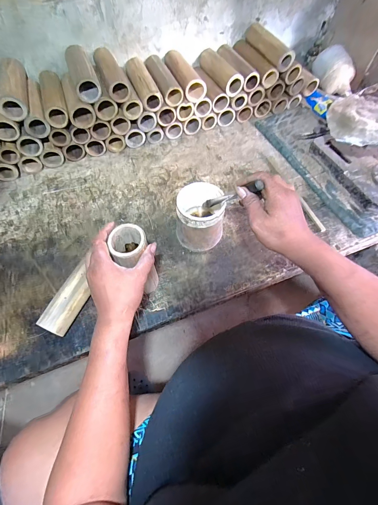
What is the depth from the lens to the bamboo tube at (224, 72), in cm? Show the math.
Edge pixels: (201, 52), (240, 91)
Real size across the view ~ 15.8 cm
Size in the image = sqrt((240 - 201)**2 + (91 - 52)**2) = 55 px
Focal length ~ 260 px
Depth = focal length * real size / size in the image = 260 * 15.8 / 55 = 74.7 cm
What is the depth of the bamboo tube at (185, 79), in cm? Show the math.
Edge pixels: (171, 50), (200, 99)
Real size across the view ~ 15.8 cm
Size in the image = sqrt((200 - 171)**2 + (99 - 50)**2) = 57 px
Depth = focal length * real size / size in the image = 260 * 15.8 / 57 = 72.1 cm
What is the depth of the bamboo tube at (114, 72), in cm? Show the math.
Edge pixels: (99, 47), (124, 102)
Real size across the view ~ 15.2 cm
Size in the image = sqrt((124 - 99)**2 + (102 - 47)**2) = 60 px
Depth = focal length * real size / size in the image = 260 * 15.2 / 60 = 65.9 cm
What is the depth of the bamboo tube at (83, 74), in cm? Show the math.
Edge pixels: (71, 45), (94, 103)
Real size across the view ~ 15.1 cm
Size in the image = sqrt((94 - 71)**2 + (103 - 45)**2) = 62 px
Depth = focal length * real size / size in the image = 260 * 15.1 / 62 = 63.3 cm
